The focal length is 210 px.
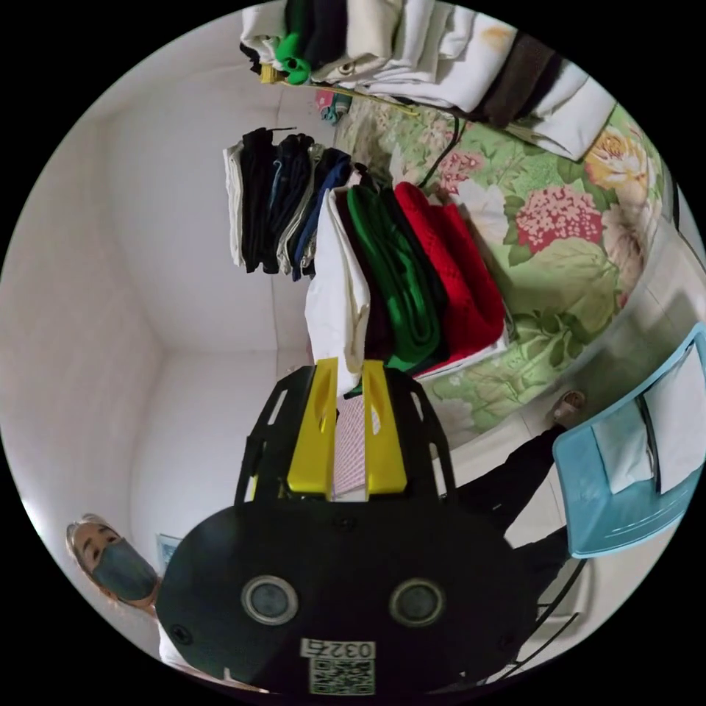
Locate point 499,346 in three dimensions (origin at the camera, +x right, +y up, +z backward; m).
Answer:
(0.143, 0.014, -0.172)

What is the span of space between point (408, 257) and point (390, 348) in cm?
8.7

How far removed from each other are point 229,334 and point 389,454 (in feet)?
8.697

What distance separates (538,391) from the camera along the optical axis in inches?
6.73

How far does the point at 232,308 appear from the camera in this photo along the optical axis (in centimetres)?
194.0

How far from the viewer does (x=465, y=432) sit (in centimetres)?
27.1

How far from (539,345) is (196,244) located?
6.922ft

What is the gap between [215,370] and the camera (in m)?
2.285

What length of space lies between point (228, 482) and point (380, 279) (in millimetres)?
2259

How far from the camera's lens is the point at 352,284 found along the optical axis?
15.4 cm

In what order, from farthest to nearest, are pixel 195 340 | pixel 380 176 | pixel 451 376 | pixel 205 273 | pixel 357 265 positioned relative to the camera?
pixel 195 340, pixel 205 273, pixel 380 176, pixel 451 376, pixel 357 265

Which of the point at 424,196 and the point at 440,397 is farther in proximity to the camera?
the point at 440,397

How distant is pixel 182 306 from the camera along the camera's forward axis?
5.749 feet

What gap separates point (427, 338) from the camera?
0.501 feet

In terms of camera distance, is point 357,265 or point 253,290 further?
point 253,290

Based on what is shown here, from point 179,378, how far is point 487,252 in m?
3.056

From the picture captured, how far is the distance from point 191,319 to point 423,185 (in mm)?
2574

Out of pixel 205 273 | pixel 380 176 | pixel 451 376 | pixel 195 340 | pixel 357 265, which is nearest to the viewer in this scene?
pixel 357 265

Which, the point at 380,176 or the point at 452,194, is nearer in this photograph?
the point at 452,194

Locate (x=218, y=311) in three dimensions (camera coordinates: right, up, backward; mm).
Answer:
(-1437, 523, -1930)

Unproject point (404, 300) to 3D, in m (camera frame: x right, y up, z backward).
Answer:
(0.042, 0.048, -0.161)

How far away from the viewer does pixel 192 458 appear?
162.1 centimetres

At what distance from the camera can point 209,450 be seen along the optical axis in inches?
67.70
